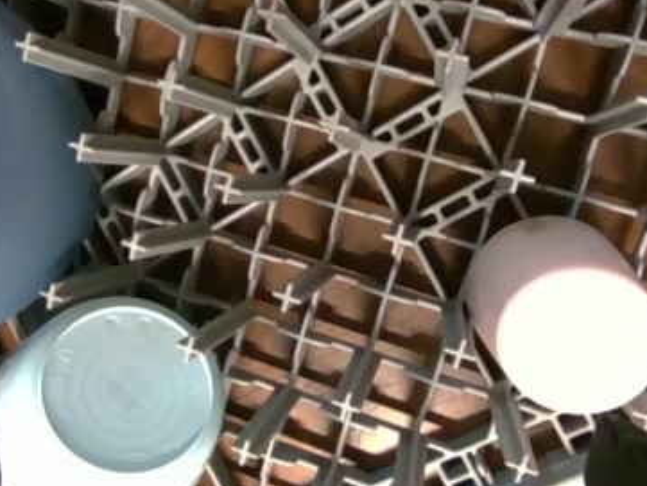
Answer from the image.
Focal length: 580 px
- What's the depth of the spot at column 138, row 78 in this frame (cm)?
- The camera is 33.7 centimetres from the spot at column 138, row 78.
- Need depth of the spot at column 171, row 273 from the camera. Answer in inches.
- Its depth is about 13.7 inches.
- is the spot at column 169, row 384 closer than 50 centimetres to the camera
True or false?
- true
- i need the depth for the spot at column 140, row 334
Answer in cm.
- Approximately 28.4 centimetres.
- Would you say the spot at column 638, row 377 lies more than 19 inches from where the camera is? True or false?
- false
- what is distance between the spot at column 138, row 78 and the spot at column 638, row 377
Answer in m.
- My estimate is 0.292 metres.
